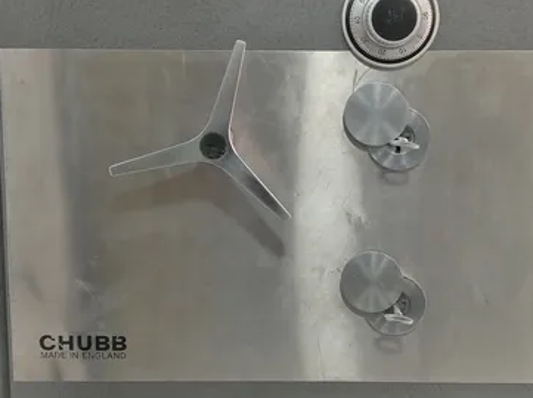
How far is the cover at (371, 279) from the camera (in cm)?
79.1
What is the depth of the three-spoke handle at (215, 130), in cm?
75.3
